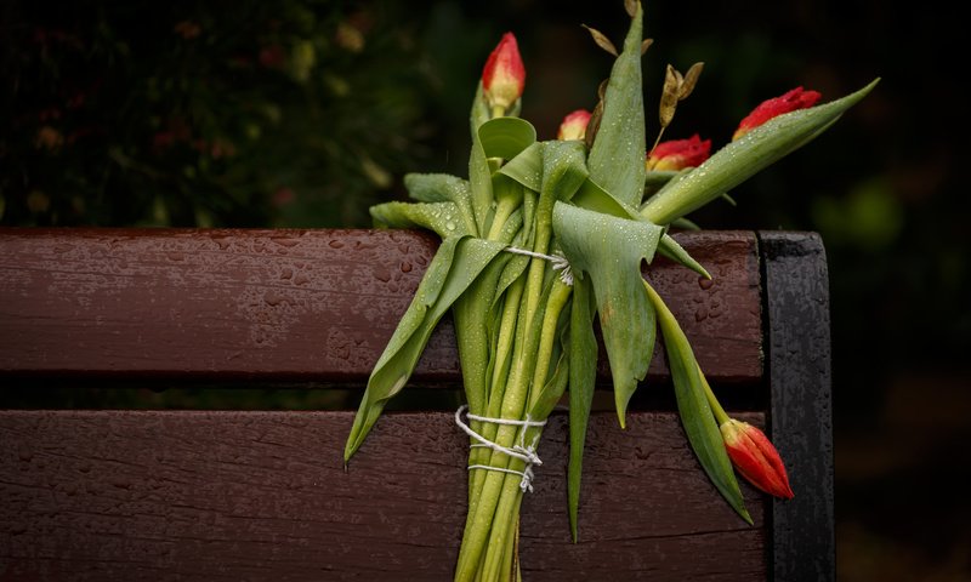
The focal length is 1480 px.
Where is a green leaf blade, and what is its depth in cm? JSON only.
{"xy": [697, 408], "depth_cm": 85.0}
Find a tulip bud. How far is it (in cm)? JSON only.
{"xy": [755, 457], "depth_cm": 83.9}
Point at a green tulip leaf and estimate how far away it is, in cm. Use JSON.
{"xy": [579, 391], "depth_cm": 83.4}
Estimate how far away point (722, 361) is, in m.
0.87
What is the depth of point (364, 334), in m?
0.87
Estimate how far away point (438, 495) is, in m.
0.86
